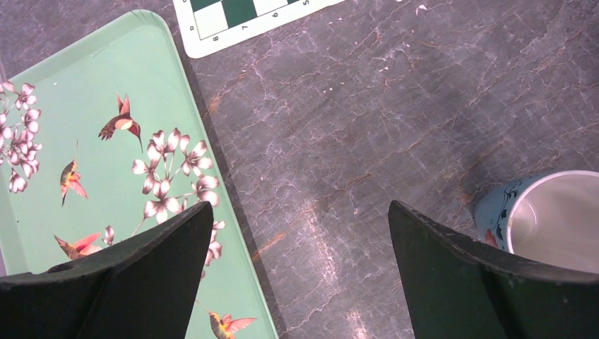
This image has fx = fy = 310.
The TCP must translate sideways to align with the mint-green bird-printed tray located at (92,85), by 10.4 inches to the left.
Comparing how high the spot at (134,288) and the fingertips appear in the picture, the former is lower.
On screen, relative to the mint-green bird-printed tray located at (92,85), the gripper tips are lower.
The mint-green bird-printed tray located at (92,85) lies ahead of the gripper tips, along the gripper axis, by 9.7 inches.
